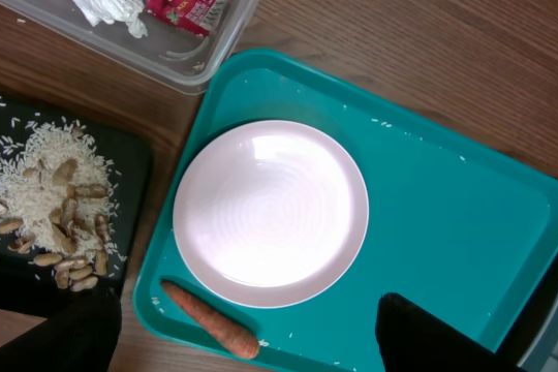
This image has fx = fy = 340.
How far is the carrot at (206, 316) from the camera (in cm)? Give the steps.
True span ≈ 12.3 cm
Opposite edges: (161, 283), (256, 354)
Span in pixels = √((256 − 161)² + (354 − 283)²) = 119 px
Depth = focal length × true span / span in pixels = 340 × 12.3 / 119 = 35.1 cm
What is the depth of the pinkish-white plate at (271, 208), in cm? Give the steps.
True span ≈ 18.7 cm
Opposite edges: (174, 214), (368, 214)
Span in pixels = 368 − 174 = 194 px
Depth = focal length × true span / span in pixels = 340 × 18.7 / 194 = 32.8 cm
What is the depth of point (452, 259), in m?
0.370
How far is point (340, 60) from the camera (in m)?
0.312
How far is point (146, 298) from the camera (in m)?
0.343
